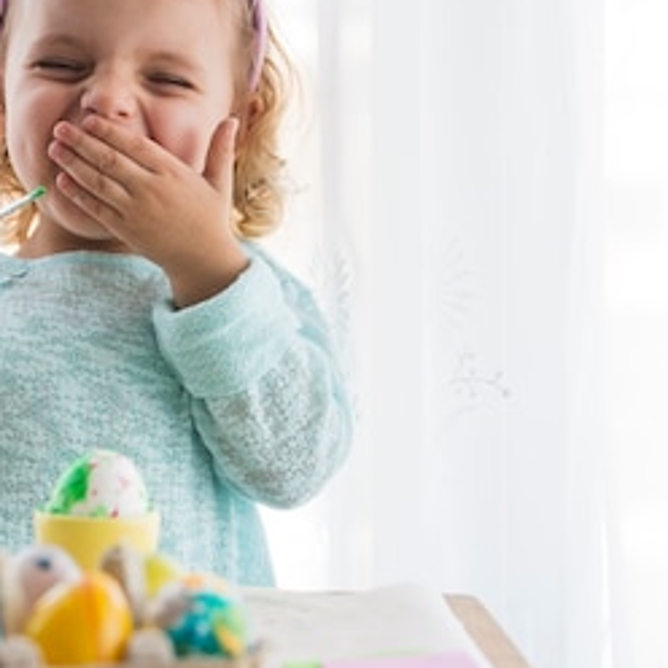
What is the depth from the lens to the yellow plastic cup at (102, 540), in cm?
86.6
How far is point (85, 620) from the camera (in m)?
0.70
